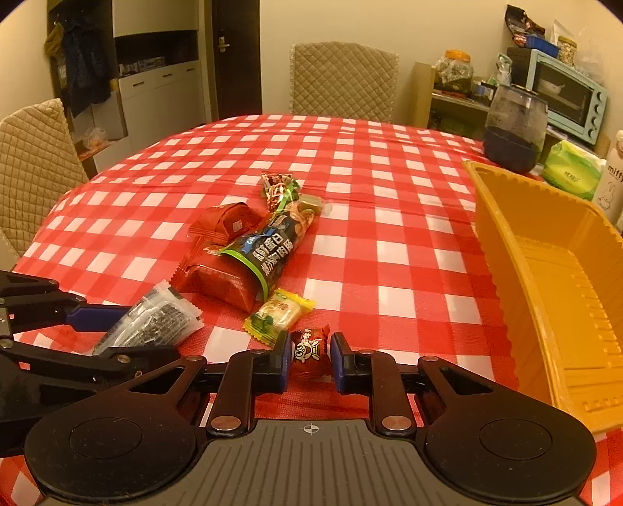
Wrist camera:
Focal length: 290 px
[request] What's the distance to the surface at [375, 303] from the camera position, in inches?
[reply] 8.1 in
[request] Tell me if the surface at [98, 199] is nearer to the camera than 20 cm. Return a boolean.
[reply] false
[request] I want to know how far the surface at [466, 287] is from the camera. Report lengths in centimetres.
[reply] 21.8 cm
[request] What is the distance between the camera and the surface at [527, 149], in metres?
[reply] 0.390 m
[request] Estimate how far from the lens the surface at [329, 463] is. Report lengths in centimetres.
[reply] 4.6 cm
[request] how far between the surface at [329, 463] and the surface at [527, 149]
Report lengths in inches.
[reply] 22.9 in
